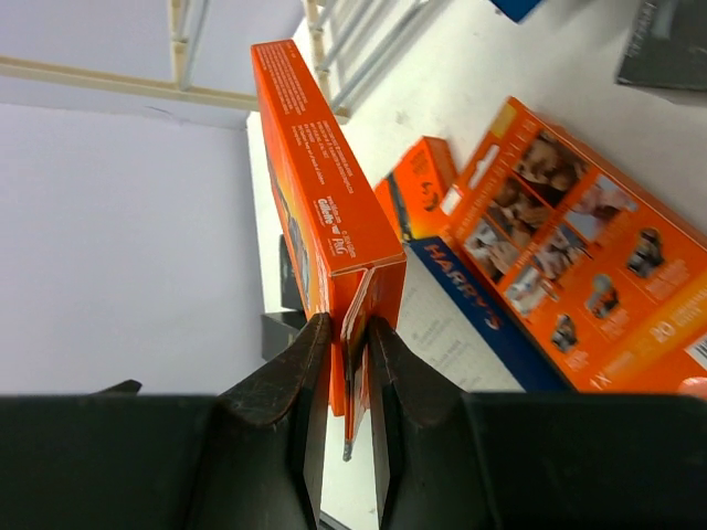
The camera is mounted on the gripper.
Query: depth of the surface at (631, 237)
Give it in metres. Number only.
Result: 0.212
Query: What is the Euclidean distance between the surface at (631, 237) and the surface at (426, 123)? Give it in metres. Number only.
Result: 0.225
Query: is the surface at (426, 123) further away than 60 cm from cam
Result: No
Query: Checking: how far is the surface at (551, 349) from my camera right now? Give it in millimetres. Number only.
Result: 252
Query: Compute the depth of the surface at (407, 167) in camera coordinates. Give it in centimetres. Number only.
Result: 38.0
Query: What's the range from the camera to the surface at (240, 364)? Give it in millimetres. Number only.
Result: 821
